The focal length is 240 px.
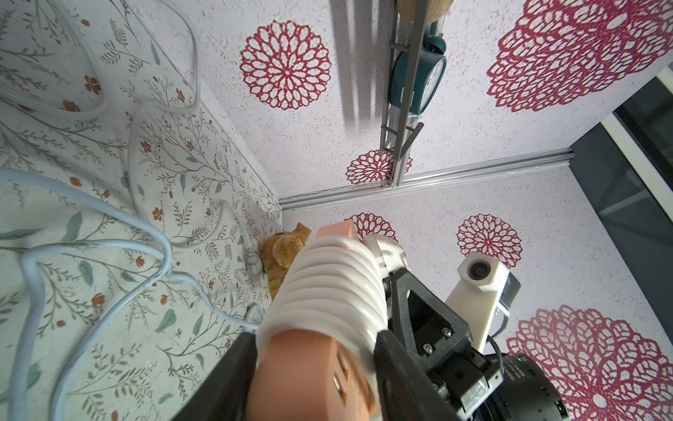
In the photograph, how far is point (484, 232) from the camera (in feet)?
2.385

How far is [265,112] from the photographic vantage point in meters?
0.531

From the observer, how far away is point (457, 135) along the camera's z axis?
0.643 m

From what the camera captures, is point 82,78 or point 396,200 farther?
point 396,200

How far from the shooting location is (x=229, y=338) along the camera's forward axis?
39.2 centimetres

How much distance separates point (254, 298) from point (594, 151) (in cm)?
102.3

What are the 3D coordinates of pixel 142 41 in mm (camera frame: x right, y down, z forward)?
(-231, -205, 306)

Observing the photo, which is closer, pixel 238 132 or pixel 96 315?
pixel 96 315

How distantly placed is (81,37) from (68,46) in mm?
18

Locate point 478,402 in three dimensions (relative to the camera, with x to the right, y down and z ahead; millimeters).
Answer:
(114, 129, 167)

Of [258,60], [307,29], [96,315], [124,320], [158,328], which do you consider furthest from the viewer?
[258,60]

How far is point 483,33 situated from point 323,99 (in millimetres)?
304

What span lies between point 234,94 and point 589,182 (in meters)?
1.025

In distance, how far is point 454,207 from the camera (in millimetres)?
772

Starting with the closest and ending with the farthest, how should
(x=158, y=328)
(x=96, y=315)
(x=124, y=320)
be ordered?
(x=96, y=315) → (x=124, y=320) → (x=158, y=328)

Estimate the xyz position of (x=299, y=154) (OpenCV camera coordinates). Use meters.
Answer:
(-0.060, -0.144, 0.670)

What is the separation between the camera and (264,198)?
645mm

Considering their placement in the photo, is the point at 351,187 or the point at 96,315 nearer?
the point at 96,315

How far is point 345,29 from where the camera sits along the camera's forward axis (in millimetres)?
392

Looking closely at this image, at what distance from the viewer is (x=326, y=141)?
62.9 centimetres

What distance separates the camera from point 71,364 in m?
0.187

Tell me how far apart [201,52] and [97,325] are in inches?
15.46

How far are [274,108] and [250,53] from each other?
120 millimetres
